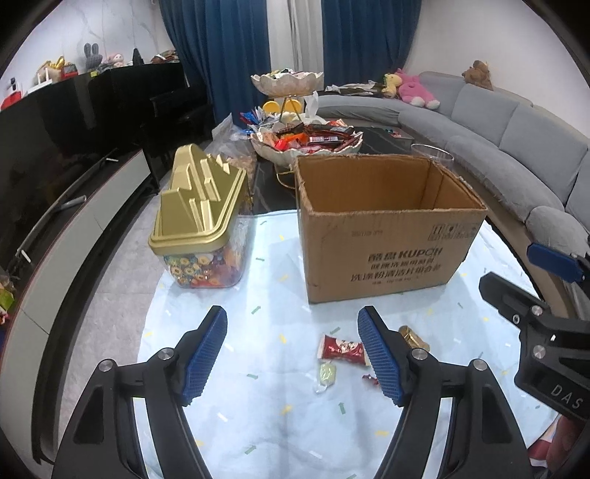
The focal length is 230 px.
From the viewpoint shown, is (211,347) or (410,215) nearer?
(211,347)

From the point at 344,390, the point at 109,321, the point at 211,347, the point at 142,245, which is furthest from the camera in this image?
the point at 142,245

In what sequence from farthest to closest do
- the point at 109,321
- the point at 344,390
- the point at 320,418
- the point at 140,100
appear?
the point at 140,100 → the point at 109,321 → the point at 344,390 → the point at 320,418

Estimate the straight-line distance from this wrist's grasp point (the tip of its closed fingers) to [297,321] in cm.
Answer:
17.1

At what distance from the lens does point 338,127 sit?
526 millimetres

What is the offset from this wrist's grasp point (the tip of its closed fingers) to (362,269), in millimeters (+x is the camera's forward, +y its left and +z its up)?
(126, -83, 12)

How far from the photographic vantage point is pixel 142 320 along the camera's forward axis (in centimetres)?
75.2

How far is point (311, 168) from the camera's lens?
31.5 centimetres

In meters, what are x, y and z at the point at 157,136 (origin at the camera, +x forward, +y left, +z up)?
(1.386, 1.064, 0.901)

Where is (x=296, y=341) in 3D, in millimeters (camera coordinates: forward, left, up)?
(270, -5, -115)

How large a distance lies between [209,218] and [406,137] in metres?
1.785

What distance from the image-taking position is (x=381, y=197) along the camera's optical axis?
1.159 feet

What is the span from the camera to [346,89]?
1.634 meters

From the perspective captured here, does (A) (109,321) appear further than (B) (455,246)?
Yes

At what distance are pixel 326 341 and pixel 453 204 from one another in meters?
0.272

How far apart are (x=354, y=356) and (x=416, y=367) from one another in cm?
18.9

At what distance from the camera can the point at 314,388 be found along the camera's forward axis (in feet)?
0.736

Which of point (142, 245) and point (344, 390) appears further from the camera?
point (142, 245)

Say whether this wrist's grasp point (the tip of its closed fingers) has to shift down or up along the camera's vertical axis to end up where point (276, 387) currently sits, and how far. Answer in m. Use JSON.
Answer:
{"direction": "down", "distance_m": 0.124}

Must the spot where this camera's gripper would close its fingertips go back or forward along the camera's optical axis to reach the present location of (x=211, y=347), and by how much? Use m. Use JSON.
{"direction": "back", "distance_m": 0.040}

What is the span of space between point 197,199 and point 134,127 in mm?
1587

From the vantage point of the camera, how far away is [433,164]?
11.82 inches

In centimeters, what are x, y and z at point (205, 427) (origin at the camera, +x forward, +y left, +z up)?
(18.9, 10.1, -20.6)

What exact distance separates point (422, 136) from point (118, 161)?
2125 mm

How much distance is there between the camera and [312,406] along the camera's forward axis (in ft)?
0.685

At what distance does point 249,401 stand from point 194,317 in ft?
0.477

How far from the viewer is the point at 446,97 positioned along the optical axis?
145.2cm
